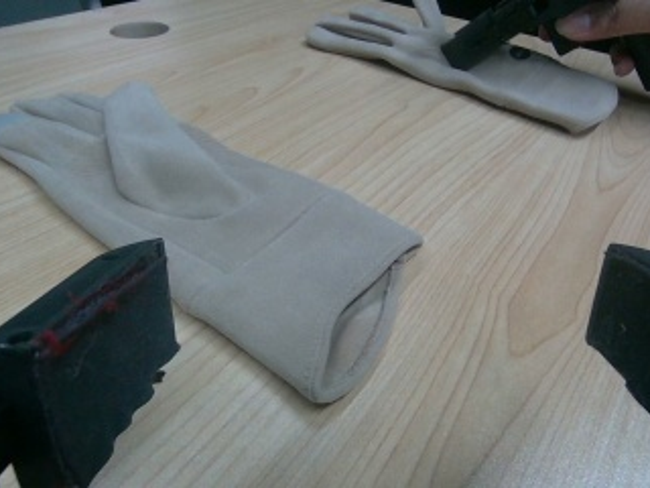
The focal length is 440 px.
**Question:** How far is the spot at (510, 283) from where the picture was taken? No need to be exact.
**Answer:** Its depth is about 17 cm.

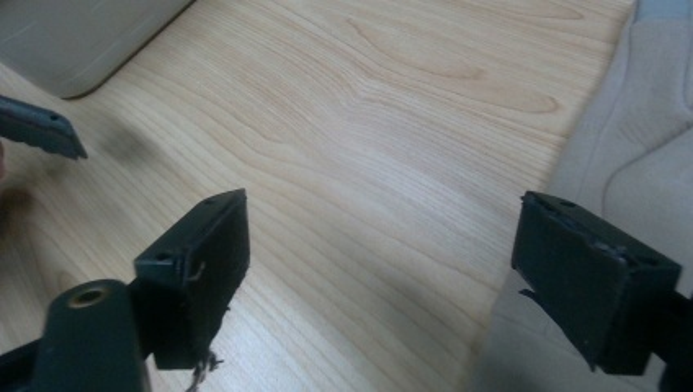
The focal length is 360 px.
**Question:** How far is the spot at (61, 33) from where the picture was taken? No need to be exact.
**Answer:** Its depth is about 22 cm.

